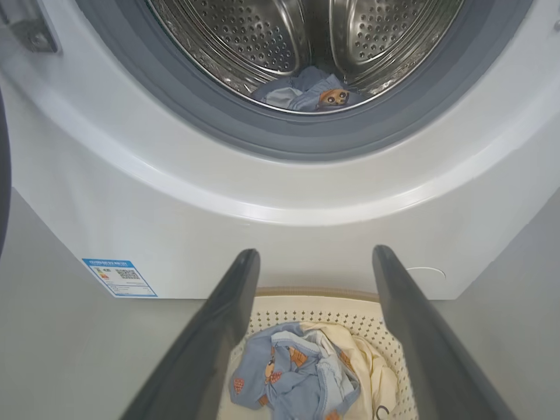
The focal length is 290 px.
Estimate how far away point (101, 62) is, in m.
0.207
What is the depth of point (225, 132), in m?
0.258
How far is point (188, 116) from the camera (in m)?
0.246
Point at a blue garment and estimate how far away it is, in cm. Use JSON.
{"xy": [294, 378], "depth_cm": 35.6}
